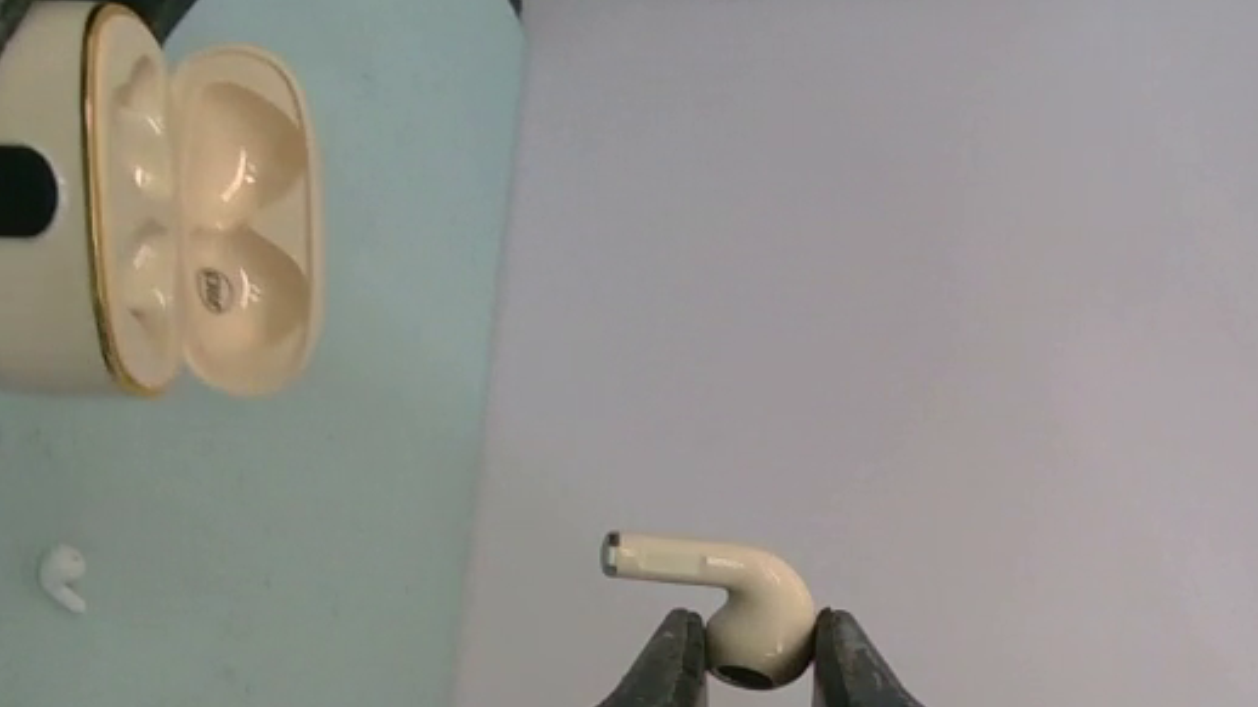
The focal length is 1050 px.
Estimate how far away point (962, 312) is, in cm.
80.8
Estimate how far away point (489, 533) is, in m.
0.816
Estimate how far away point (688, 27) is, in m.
0.903
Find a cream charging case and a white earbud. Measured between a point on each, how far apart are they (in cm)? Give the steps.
Cream charging case: pixel (112, 217), depth ≈ 13.5 cm
White earbud: pixel (756, 632), depth ≈ 14.5 cm
Offset across the image ≈ 10.0 cm
Depth offset = 14.5 - 13.5 = 1.0 cm
Total distance = sqrt(offset across the image^2 + depth offset^2) = sqrt(10.0^2 + 1.0^2) = 10.0 cm
